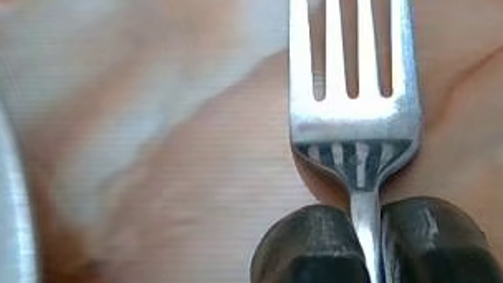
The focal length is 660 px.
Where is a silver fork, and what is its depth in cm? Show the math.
Pixel: (361, 136)
Edges: (290, 120), (421, 120)
Size in pixels = 421 - 290 = 131 px
True size ≈ 2.4 cm
Depth = focal length · true size / size in pixels = 660 · 2.4 / 131 = 12.1 cm
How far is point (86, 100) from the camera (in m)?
0.13
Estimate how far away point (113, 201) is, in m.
0.12
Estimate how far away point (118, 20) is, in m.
0.14
